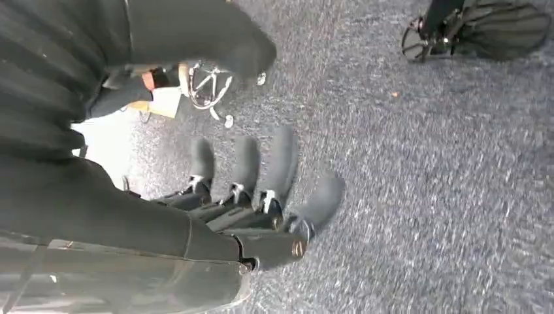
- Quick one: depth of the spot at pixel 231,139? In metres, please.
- 0.986 meters
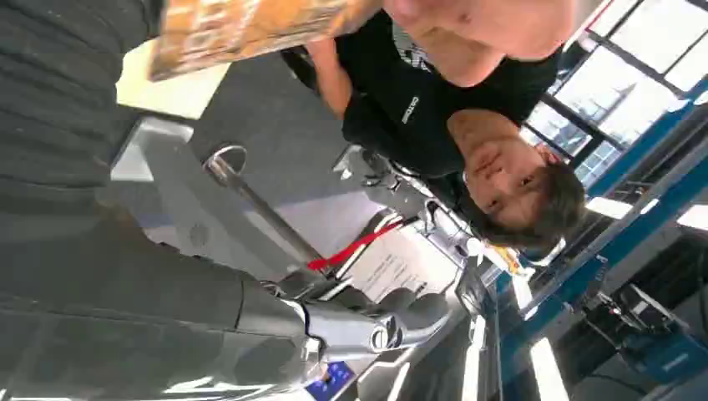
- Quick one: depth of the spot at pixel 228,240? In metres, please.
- 1.351 meters
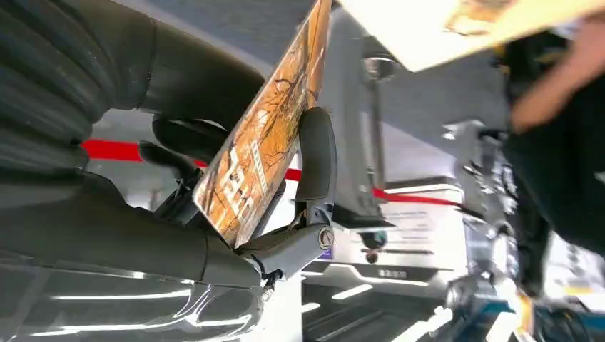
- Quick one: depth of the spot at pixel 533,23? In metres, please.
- 0.380 meters
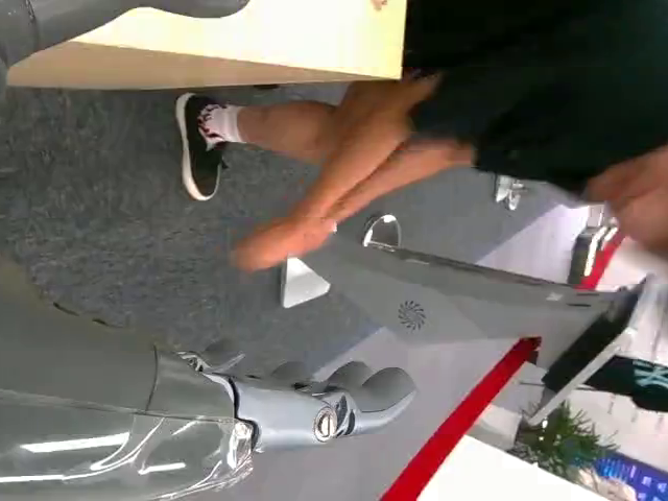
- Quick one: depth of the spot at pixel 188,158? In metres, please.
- 1.176 meters
